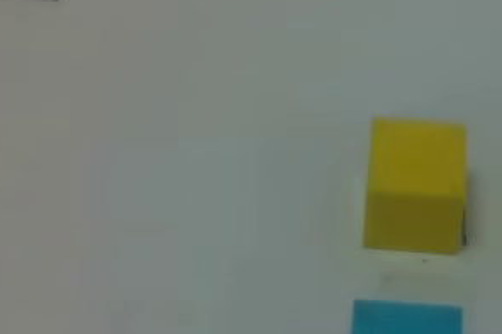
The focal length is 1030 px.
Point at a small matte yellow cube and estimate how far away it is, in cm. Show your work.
Location: (416, 202)
Edge pixels: (412, 249), (422, 123)
Size in the image = sqrt((422 - 412)**2 + (249 - 123)**2) = 126 px
Actual size ~ 5.3 cm
Distance from the camera = focal length * actual size / size in the image = 1030 * 5.3 / 126 = 43.3 cm
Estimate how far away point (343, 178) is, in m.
0.46
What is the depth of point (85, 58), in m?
0.49
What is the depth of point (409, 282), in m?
0.42
